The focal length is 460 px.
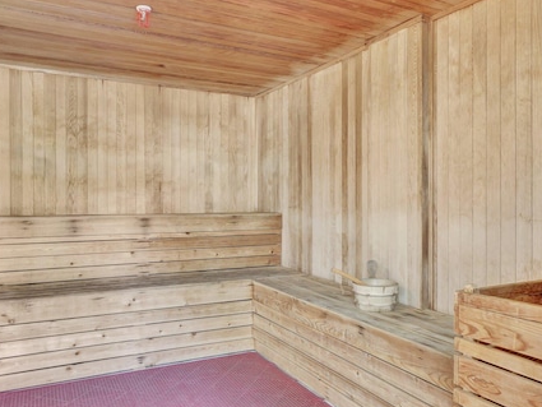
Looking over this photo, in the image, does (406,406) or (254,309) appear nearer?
(406,406)

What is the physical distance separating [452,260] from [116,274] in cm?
256

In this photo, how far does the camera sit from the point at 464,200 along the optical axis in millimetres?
2444

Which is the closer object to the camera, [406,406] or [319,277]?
[406,406]

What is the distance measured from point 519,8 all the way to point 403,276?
158 centimetres

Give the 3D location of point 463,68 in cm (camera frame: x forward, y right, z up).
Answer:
(244, 104, 73)

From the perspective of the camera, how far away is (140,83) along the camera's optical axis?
4.22 meters

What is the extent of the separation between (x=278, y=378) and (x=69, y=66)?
113 inches

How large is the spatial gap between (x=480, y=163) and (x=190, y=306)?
7.40ft

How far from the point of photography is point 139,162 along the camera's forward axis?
426cm

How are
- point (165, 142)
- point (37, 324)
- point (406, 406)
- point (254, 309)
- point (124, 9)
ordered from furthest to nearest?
point (165, 142)
point (254, 309)
point (37, 324)
point (124, 9)
point (406, 406)

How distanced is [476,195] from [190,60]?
228 cm

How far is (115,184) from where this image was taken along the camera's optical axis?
13.7 feet

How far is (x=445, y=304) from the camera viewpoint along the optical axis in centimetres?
257

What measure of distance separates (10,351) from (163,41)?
2228 mm

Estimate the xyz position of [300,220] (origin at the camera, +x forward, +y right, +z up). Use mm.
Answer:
(4009, 259, -145)

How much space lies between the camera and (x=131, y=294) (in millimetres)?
3316

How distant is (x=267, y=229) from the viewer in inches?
168

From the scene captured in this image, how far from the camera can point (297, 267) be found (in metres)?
4.08

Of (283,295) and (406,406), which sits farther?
(283,295)

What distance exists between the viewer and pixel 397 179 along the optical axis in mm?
2858

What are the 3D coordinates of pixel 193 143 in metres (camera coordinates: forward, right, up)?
(4.50, -0.75, 0.58)

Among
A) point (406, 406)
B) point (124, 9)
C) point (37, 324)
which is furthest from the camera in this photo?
point (37, 324)
